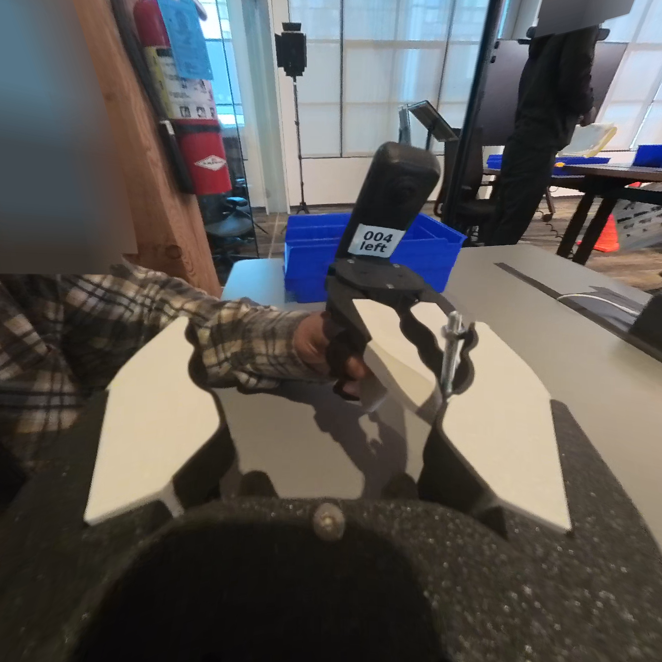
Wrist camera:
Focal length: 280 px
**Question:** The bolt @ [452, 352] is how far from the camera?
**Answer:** Around 133 millimeters

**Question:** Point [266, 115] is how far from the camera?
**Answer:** Around 3912 millimeters

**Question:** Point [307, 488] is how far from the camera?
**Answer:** Around 225 millimeters

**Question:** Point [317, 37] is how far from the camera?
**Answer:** Around 3824 millimeters

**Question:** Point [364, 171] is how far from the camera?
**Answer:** Around 4646 millimeters

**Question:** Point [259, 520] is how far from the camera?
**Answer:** Around 49 millimeters

